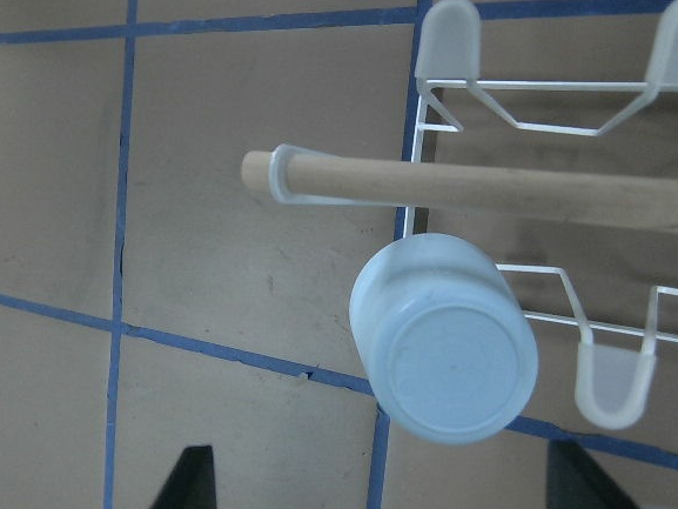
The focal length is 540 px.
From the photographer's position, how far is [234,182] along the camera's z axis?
396mm

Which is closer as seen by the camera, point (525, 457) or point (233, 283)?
point (525, 457)

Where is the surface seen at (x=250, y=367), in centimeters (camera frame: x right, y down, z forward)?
(-6.5, 8.3, 39.9)

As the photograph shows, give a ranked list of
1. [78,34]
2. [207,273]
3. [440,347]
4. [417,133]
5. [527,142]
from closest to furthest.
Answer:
[440,347] → [527,142] → [417,133] → [207,273] → [78,34]

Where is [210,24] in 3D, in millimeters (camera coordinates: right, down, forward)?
(-93, -168, 397)

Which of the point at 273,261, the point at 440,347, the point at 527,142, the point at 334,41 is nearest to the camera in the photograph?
the point at 440,347

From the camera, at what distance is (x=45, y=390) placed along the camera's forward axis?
19.52 inches

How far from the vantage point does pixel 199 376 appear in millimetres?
420

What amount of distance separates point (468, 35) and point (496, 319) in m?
0.092

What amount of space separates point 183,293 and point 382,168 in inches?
11.55

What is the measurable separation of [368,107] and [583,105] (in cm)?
12.7

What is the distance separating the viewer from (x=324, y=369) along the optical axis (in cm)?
37.3

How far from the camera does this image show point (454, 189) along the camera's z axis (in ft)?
0.515

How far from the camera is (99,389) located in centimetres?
46.6

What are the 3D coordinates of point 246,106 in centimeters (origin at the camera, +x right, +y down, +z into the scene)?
(-6.6, -10.6, 38.8)

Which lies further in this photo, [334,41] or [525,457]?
[334,41]

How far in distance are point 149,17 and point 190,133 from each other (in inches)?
3.91

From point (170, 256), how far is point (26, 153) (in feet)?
0.613

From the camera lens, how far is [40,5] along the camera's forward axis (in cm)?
47.0

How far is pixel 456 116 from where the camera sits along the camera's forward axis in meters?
0.325

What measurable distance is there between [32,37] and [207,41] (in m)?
0.192

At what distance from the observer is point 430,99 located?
32.9 cm

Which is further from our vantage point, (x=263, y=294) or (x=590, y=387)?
(x=263, y=294)
